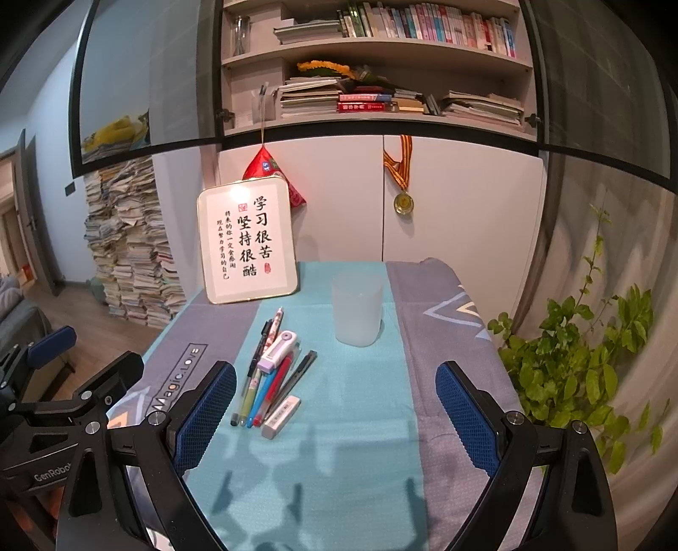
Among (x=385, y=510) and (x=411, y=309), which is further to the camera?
(x=411, y=309)

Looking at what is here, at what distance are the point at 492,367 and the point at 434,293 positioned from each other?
0.207 meters

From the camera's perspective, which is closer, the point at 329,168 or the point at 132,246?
the point at 329,168

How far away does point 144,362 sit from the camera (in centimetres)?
34.0

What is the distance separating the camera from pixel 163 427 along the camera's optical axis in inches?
2.41

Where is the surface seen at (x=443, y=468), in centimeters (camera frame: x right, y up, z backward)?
(11.0, -18.6, -20.7)

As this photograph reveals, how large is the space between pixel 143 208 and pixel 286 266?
0.868 metres

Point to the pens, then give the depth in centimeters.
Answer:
[266,382], 31.7 centimeters

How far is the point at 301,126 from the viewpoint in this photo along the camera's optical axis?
65.4 centimetres

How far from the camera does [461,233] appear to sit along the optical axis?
2.383 ft

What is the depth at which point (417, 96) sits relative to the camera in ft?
2.251

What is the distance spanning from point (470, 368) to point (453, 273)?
29.7cm

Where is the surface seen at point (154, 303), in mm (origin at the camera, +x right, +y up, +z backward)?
(-961, -77, -1128)

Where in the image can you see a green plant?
(572, 368)

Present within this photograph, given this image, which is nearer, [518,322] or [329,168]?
[329,168]

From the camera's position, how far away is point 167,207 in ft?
2.441

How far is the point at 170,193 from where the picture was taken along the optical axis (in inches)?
28.12

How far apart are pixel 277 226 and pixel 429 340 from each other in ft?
1.147

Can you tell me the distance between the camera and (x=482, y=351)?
350 mm
